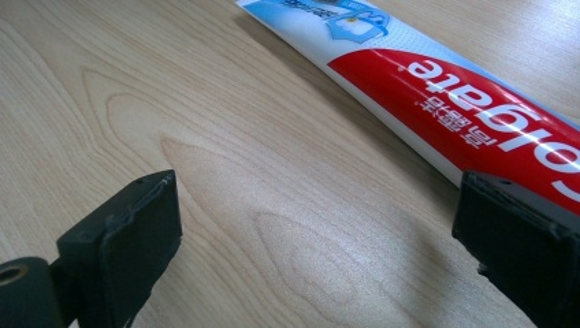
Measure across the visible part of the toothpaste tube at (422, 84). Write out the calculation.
Physical size ≈ 3.8 cm
Edges: (394, 131), (445, 47)
Apparent size = √((445 − 394)² + (131 − 47)²) = 98 px
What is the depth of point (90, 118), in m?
0.143
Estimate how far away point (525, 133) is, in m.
0.090
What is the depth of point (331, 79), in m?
0.151
